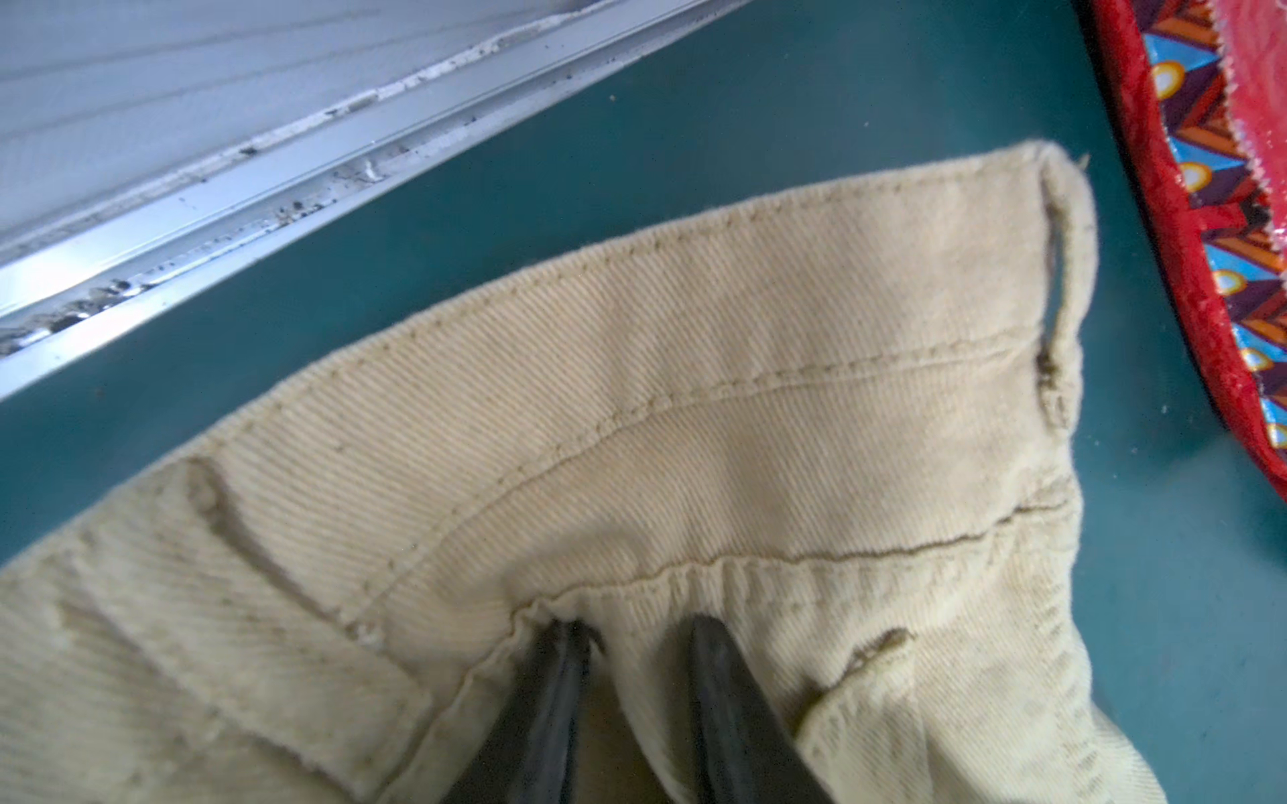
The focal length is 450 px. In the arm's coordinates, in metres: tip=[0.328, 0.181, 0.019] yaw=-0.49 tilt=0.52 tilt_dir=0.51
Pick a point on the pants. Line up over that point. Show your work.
Pants: pixel (696, 417)
Spot straight below the gripper: (639, 647)
Gap right in the image ≈ 0.009 m
Gap up in the image ≈ 0.047 m
Image right, in the arm's axes = (cos(yaw), sin(yaw)) = (cos(-0.49), sin(-0.49)) = (0.882, -0.471)
Image up, in the arm's axes = (-sin(yaw), cos(yaw)) = (0.471, 0.882)
Move = gap right × image right + gap up × image up = 0.009 × (0.882, -0.471) + 0.047 × (0.471, 0.882) = (0.030, 0.037) m
Goal = tip + move = (0.328, 0.181) + (0.030, 0.037) = (0.358, 0.218) m
Length of the move = √(0.030² + 0.037²) = 0.048 m
Lined up before the move (within 0.02 m)? 0.048 ≥ 0.02, so no
